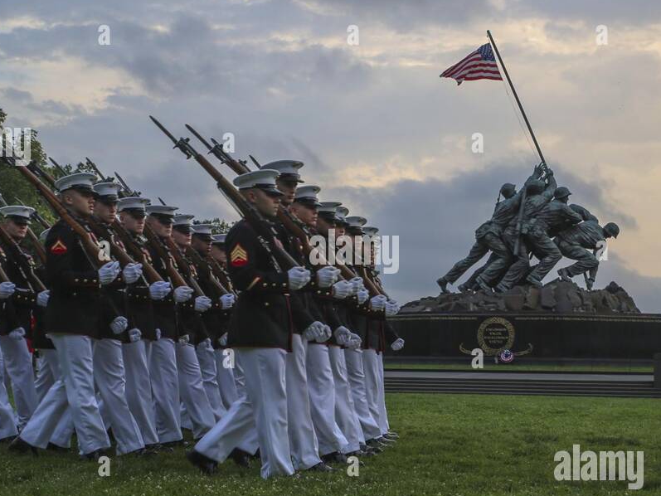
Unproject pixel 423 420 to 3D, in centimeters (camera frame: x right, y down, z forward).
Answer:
(149, 276, 1717)

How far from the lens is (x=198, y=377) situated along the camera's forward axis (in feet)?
43.3

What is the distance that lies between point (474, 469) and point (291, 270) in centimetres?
265

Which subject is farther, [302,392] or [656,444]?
[656,444]

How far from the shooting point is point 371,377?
13.2 meters

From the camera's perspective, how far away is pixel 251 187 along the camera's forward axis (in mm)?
10087

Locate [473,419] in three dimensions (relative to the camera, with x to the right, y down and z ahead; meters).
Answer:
(2.26, 2.72, 16.99)

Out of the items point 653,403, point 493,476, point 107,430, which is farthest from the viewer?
point 653,403

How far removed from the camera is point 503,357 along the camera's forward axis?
37.1 meters

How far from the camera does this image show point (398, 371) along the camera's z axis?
34613 millimetres

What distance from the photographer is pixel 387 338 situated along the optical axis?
14061 mm

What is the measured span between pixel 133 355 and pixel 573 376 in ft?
66.1

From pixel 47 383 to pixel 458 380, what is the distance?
1711 cm

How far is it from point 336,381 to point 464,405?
9.78 metres

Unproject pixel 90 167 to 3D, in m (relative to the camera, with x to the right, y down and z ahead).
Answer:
(-3.49, -1.17, 15.84)

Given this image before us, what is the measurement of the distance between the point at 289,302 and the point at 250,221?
82 cm

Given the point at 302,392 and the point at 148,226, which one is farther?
the point at 148,226

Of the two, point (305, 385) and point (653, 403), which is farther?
point (653, 403)

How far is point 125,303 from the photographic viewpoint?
1147cm

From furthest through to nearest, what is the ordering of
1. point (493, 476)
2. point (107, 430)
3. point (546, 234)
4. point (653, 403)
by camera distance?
point (546, 234) > point (653, 403) > point (107, 430) > point (493, 476)

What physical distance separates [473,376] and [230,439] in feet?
67.6

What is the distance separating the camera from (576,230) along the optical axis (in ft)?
142

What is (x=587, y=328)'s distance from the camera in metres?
37.0
